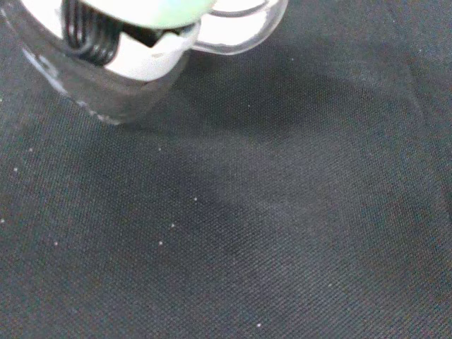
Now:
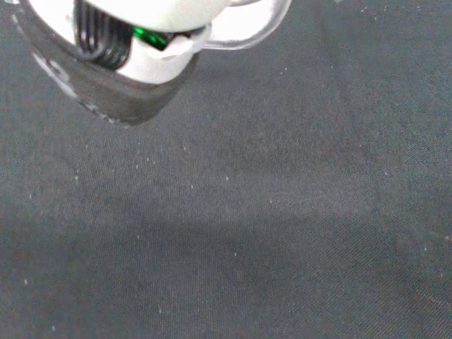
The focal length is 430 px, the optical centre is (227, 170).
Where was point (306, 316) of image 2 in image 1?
[325, 175]
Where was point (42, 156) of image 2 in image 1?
out of view
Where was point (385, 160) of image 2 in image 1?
[419, 38]
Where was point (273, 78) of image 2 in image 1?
out of view
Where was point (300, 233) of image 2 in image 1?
[322, 96]
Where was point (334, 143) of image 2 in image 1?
[365, 14]
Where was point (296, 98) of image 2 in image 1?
out of view
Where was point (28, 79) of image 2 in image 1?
out of view
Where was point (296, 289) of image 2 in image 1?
[315, 149]
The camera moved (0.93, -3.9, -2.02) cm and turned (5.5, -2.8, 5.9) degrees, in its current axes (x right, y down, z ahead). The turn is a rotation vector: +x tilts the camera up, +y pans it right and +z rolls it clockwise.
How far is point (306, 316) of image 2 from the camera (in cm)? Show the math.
In image 1: (325, 175)
Lens distortion: small
Without the rotation = (325, 175) rotated by (-5.5, 2.8, -5.9) degrees = (350, 205)
Disparity in y = 205 - 316 = -111 px
Pixels from centre = 205 - 170 = 35 px
Depth = (focal length * move down - pixels from centre * move ahead) / disparity = (430 * (-3.9) - 35 * (-2.02)) / (-111) = (-1677 - (-70.7)) / (-111) = -1606.3 / (-111) = 14.5 cm
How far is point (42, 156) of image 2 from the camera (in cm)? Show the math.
In image 1: out of view, so can't triangulate
Depth by eye ~ 18.4 cm
